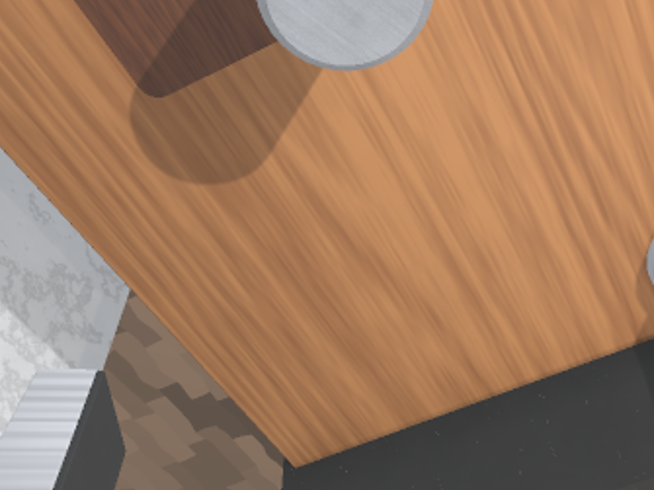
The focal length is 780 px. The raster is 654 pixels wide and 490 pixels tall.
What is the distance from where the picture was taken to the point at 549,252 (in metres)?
0.50

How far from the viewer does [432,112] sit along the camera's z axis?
44.3cm

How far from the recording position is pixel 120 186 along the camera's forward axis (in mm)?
478

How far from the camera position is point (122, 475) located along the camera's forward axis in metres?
1.74

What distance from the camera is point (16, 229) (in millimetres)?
902

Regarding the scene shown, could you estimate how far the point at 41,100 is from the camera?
44.4 centimetres

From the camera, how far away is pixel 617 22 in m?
0.41

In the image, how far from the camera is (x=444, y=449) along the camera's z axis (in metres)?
0.57

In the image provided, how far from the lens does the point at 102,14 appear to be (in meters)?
0.41
